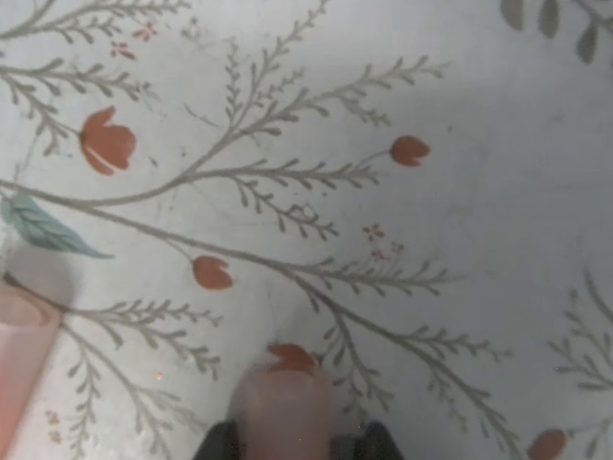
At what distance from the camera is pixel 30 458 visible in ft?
0.337

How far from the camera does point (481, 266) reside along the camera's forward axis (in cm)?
9.6

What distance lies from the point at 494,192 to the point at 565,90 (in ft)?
0.074

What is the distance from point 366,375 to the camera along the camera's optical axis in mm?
99

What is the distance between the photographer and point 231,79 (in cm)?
9.0

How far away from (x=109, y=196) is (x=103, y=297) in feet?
0.062

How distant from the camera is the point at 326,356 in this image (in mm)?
98

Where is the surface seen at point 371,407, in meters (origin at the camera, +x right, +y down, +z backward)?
(0.013, 0.032, -0.100)

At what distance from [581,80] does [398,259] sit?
0.047 meters

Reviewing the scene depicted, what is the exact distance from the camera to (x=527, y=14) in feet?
0.289

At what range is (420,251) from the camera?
95 millimetres

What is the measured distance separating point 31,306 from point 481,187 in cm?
8.8

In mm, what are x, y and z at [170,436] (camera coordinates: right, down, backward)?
(-27, 38, -101)

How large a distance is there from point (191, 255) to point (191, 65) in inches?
1.36

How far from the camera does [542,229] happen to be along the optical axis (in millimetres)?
94

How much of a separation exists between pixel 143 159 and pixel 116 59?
19 mm

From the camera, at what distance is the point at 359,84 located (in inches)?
3.55

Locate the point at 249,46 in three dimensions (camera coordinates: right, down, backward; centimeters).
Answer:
(-1.1, -3.3, -8.9)
